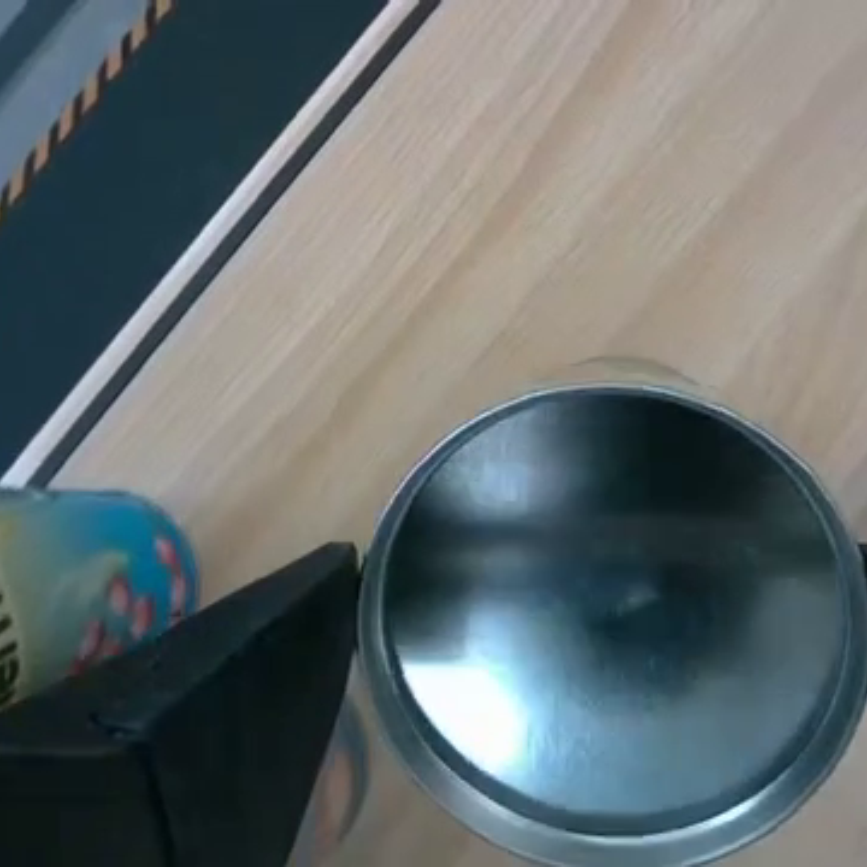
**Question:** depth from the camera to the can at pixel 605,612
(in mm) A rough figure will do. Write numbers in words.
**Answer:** One hundred eleven millimetres

